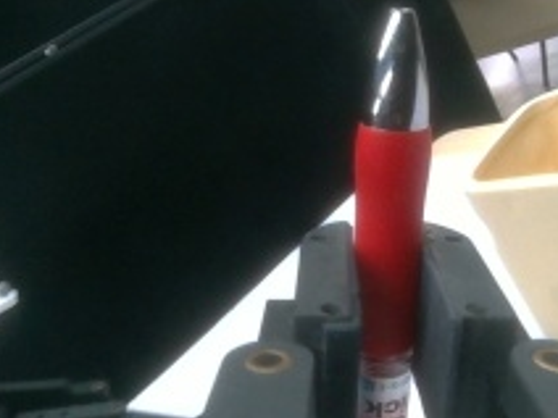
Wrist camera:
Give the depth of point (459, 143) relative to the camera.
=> approximately 62.5 centimeters
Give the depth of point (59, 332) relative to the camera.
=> approximately 123.6 centimeters
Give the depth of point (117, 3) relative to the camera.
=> approximately 128.7 centimeters
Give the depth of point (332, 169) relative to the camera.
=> approximately 153.0 centimeters
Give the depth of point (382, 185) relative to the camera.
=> approximately 8.7 centimeters
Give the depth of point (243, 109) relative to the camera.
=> approximately 141.9 centimeters
